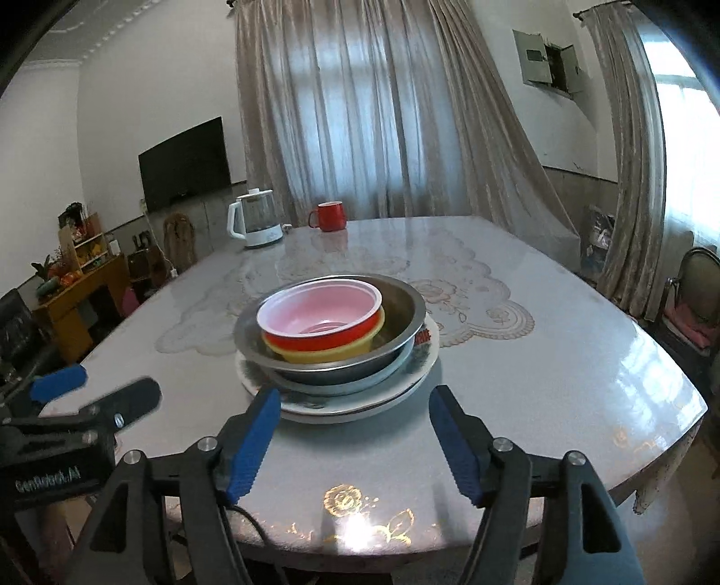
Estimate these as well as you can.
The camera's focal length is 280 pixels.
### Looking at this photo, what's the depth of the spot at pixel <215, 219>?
approx. 6.7 feet

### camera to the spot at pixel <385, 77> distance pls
approx. 4.5 feet

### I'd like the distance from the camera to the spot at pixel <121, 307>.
approx. 7.1 feet

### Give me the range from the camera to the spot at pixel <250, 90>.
approx. 4.8 feet

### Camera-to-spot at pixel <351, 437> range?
approx. 0.7 feet

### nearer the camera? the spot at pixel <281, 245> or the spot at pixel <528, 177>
the spot at pixel <281, 245>

